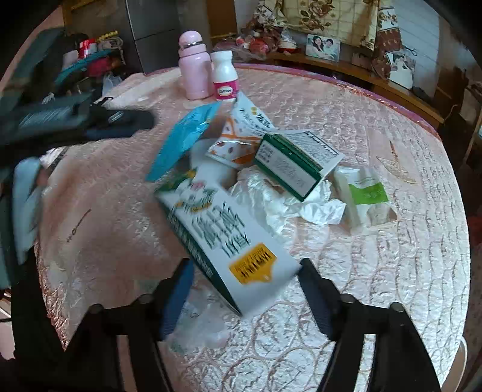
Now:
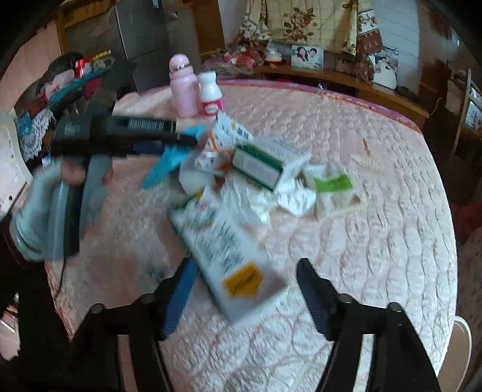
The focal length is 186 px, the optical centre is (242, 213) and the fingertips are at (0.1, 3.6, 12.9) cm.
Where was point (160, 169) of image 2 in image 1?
[167, 155]
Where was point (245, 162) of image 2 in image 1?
[273, 159]
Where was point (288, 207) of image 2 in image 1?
[311, 217]
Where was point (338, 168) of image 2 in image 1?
[373, 176]
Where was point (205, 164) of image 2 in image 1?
[221, 153]
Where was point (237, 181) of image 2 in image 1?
[255, 181]
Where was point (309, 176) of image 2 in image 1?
[343, 183]
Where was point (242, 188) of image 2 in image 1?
[259, 190]
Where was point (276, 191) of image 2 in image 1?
[305, 200]
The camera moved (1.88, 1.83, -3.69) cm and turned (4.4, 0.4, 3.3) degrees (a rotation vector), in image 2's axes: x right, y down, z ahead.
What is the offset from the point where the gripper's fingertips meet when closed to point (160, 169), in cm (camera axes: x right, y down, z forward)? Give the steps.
Same point in image 1: (167, 155)
Lens distortion: small
With the camera's turn undone = (167, 155) rotated by (-4.4, -0.4, -3.3) degrees = (164, 175)
Parallax in y = 175 - 169 = 6 px, too small to triangulate
Depth ≈ 21.4 cm
Right of the camera ≈ -10.4 cm
Down from the camera ≈ -5.6 cm
From the fingertips = (right, down, depth) - fingertips = (-10.4, -5.6, 21.4) - (0.1, 3.6, 12.9) = (-10.5, -9.2, 8.5) cm
If I closed now, would that point be between the fingertips? no
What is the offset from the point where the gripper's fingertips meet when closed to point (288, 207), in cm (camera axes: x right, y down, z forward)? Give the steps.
Same point in image 1: (311, 217)
Lens distortion: too large to triangulate
Depth ≈ 18.1 cm
Right of the camera = (x - centre x) * depth / focal length = (288 - 242) * 18.1 / 186 = 4.5 cm
Down from the camera = (y - centre y) * depth / focal length = (207 - 213) * 18.1 / 186 = -0.6 cm
From the fingertips = (right, down, depth) - fingertips = (4.5, -0.6, 18.1) - (0.1, 3.6, 12.9) = (4.4, -4.2, 5.2) cm
If I closed now, would that point be between the fingertips? no
